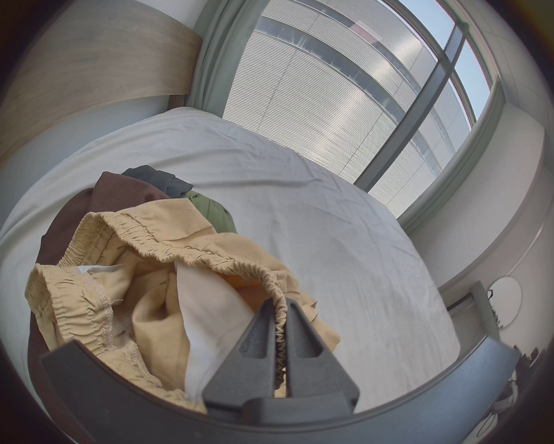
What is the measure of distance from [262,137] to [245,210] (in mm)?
761

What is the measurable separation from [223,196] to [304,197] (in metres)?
0.287

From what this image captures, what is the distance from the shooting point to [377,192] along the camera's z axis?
1.315 metres

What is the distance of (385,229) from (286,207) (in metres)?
0.724

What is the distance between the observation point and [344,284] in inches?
12.72

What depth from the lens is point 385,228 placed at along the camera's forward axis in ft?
2.604

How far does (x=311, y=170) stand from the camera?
0.816m

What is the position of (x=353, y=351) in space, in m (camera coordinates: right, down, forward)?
(0.149, 0.249, 0.212)

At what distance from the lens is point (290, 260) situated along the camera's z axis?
302 mm

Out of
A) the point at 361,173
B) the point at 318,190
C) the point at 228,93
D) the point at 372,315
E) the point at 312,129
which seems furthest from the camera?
the point at 361,173

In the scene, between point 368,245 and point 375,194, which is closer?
point 368,245

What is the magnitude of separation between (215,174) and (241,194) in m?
0.095

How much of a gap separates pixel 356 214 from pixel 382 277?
35.1 centimetres

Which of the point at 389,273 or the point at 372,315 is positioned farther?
the point at 389,273

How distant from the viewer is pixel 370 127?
0.998 meters

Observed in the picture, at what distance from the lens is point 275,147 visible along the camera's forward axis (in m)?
0.842

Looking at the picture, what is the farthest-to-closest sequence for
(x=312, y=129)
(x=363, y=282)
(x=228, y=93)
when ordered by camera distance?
(x=312, y=129) > (x=228, y=93) > (x=363, y=282)

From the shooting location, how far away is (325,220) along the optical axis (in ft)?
1.579

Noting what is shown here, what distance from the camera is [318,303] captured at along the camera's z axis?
25.9 cm

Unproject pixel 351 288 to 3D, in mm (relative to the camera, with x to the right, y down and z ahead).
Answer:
(184, 162, 324)

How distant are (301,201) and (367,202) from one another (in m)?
0.765

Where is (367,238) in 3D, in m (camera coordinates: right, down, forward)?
(0.372, 0.066, 0.553)

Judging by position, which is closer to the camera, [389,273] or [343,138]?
[389,273]
